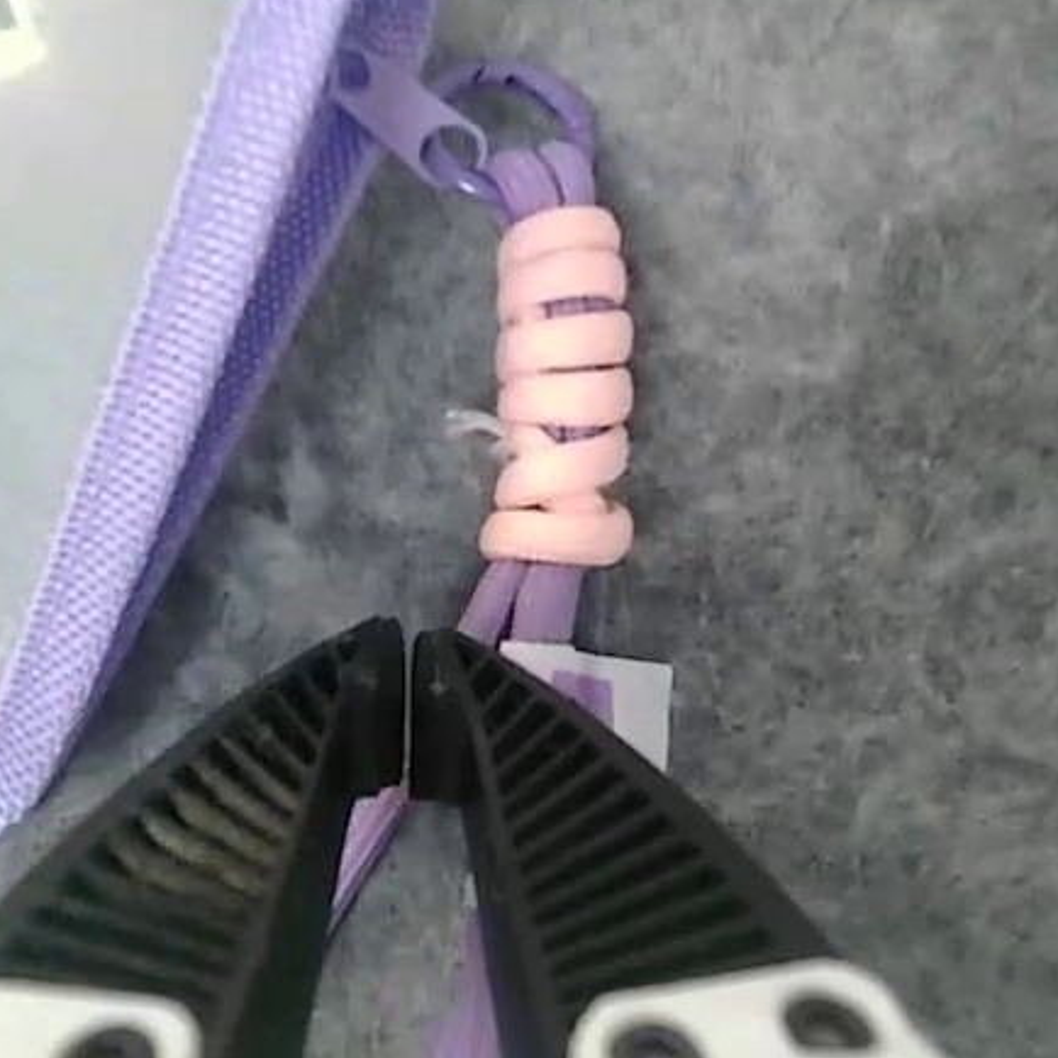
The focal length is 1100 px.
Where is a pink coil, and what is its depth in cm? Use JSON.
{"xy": [561, 371], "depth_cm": 13.2}
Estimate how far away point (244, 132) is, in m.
0.110
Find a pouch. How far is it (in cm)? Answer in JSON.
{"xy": [30, 164], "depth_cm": 14.5}
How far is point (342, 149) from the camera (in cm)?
13.8
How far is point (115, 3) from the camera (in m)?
0.143
